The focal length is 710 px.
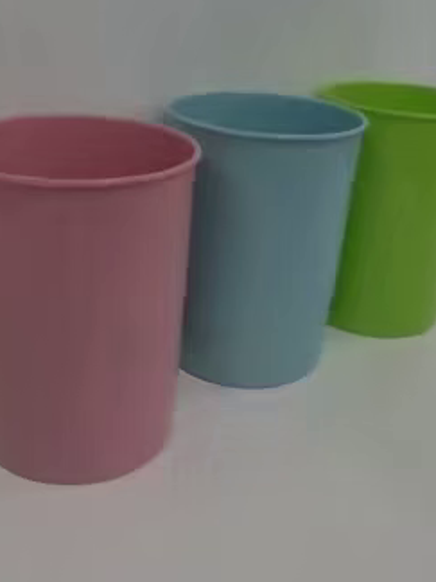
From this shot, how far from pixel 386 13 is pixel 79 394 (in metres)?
0.510

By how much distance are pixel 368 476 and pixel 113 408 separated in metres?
0.196

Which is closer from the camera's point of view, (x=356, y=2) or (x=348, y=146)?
(x=348, y=146)

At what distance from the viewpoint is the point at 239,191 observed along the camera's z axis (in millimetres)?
532

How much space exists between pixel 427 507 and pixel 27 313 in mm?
303

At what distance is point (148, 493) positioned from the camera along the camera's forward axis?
489 mm

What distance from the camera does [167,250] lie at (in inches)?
17.61

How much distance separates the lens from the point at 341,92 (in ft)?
2.366

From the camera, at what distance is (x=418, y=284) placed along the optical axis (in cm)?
69.1

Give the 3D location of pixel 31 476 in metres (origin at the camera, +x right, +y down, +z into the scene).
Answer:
(-0.132, 0.131, 0.490)

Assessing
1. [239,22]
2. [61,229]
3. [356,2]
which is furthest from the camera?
[356,2]

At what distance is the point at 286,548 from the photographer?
1.476ft

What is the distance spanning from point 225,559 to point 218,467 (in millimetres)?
87

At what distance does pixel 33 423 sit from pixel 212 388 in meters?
0.185

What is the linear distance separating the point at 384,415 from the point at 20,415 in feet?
0.976

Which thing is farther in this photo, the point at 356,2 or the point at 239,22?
the point at 356,2

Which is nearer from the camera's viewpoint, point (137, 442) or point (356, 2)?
point (137, 442)

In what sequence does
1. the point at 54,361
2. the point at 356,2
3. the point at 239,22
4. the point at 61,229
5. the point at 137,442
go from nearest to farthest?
the point at 61,229 → the point at 54,361 → the point at 137,442 → the point at 239,22 → the point at 356,2

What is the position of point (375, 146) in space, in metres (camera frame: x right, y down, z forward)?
(0.139, -0.127, 0.629)

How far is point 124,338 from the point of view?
1.471 ft

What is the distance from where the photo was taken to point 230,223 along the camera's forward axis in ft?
1.794

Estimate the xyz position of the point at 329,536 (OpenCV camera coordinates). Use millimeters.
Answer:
(73, 161, 462)

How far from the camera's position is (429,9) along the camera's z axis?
2.478 ft
